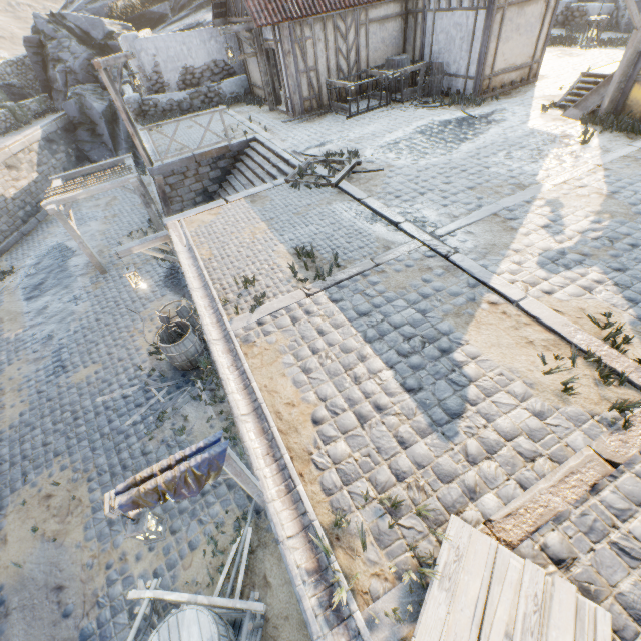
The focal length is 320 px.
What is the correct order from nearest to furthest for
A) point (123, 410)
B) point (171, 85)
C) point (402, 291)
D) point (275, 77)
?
point (402, 291), point (123, 410), point (275, 77), point (171, 85)

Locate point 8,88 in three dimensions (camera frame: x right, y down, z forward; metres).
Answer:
(-19.74, -14.67, 20.28)

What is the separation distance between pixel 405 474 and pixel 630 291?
14.3 ft

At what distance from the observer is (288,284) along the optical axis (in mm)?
5895

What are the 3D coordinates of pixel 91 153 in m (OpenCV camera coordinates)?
(-14.94, -10.89, 20.92)

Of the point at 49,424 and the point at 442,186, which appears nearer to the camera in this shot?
the point at 442,186

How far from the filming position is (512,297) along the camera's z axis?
4.84 m

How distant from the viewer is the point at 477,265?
5438 mm

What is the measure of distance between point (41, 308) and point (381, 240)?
1298 centimetres

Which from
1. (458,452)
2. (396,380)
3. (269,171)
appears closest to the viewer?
(458,452)

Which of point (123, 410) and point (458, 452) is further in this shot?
point (123, 410)

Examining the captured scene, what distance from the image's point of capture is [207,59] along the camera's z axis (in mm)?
15539

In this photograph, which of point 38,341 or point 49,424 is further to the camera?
point 38,341

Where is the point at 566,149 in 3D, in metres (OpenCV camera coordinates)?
(6.19, -4.30, 8.06)

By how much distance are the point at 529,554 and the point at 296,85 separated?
14.8 metres

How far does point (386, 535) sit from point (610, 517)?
6.72ft

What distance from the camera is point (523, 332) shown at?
14.6 ft

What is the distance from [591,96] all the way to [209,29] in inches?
621

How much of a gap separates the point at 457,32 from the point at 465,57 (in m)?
0.85

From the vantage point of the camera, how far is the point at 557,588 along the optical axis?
2.59 meters

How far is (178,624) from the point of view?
3986mm

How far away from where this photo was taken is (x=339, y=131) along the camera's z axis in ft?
37.2

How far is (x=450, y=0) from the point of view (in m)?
10.9
